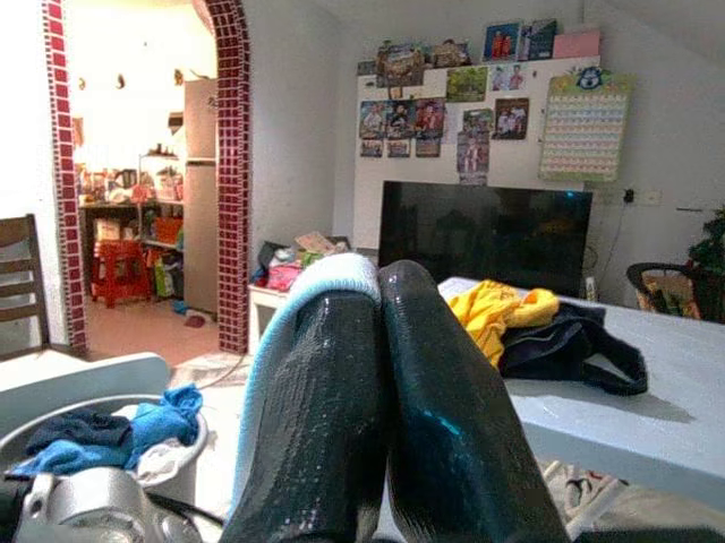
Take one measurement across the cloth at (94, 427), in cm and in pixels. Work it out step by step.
True size ≈ 15.4 cm
Edges: (33, 434), (129, 424)
Apparent size = √((129 - 33)² + (434 - 424)²) = 97 px
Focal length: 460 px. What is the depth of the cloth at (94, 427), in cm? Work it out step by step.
Depth = focal length · true size / apparent size = 460 · 15.4 / 97 = 73.0 cm
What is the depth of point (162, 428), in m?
0.813
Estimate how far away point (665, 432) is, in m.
0.603
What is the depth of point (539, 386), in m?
0.730
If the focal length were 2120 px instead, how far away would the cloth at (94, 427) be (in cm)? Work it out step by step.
Depth = focal length · true size / apparent size = 2120 · 15.4 / 97 = 336.6 cm
